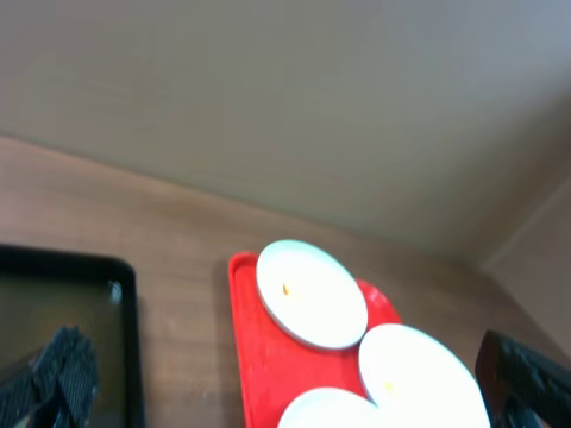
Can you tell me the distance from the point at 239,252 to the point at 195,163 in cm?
19.1

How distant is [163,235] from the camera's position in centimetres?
54.2

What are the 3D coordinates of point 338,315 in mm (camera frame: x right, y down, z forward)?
(78, 149, 566)

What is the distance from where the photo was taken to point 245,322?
483 mm

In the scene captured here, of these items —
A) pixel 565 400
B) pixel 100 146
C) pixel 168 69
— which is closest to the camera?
pixel 565 400

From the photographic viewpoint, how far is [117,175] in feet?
1.98

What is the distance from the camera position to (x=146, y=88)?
1.852 feet

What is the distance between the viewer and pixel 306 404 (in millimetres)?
411

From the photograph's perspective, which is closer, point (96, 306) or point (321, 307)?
point (96, 306)

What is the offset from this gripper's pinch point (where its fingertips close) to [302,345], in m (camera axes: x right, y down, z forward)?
(0.023, 0.136, 0.404)

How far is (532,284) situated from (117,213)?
96.0 centimetres

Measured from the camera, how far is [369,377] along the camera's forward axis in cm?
48.9

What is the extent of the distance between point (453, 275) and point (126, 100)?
0.79 metres

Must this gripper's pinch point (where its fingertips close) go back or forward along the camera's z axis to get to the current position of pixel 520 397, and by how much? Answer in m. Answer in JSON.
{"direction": "back", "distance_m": 0.018}

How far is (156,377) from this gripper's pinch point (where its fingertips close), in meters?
0.33

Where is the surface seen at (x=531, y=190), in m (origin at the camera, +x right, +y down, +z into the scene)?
(0.588, -0.055, 0.918)

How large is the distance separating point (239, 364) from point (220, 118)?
380 mm

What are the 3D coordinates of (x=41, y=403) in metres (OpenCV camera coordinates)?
(-0.049, 0.038, 0.076)

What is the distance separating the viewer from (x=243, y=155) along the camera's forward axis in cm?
67.0

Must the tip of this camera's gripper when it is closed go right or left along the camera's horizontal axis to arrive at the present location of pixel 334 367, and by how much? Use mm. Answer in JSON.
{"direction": "right", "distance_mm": 64}

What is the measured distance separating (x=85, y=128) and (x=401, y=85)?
1.700 feet

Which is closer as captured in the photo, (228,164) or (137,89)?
(137,89)

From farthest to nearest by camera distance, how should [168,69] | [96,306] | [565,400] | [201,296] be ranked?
1. [168,69]
2. [201,296]
3. [96,306]
4. [565,400]

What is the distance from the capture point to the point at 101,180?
0.57m

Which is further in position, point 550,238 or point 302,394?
point 550,238

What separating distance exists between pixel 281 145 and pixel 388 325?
34.3 centimetres

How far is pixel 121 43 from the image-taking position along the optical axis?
1.711 feet
